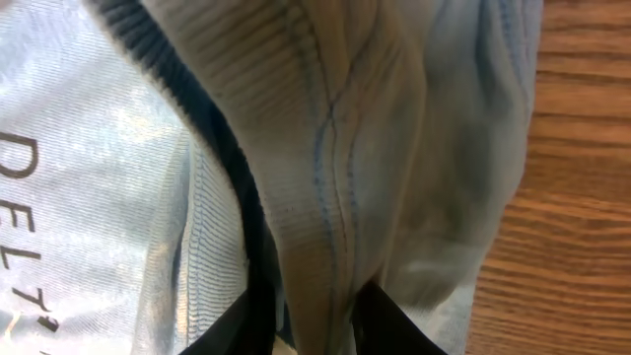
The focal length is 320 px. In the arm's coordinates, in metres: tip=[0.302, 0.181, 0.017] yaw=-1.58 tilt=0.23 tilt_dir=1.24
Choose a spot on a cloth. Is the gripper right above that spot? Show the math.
Cloth: pixel (369, 92)
Going straight down, the gripper lands at: (311, 293)
Offset right in the image ≈ 0.012 m
Offset up in the image ≈ 0.058 m
Image right, in the arm's axes = (cos(yaw), sin(yaw)) = (cos(-1.58), sin(-1.58)) = (-0.009, -1.000)
Image up, in the arm's axes = (-sin(yaw), cos(yaw)) = (1.000, -0.009)
Move = offset right * image right + offset up * image up = 0.012 * (-0.009, -1.000) + 0.058 * (1.000, -0.009) = (0.058, -0.013) m
Goal = tip + move = (0.302, 0.181) + (0.058, -0.013) = (0.360, 0.168) m
Length of the move = sqrt(0.058^2 + (-0.013)^2) = 0.059 m
Lined up (within 0.02 m)? 0.059 >= 0.02, so no
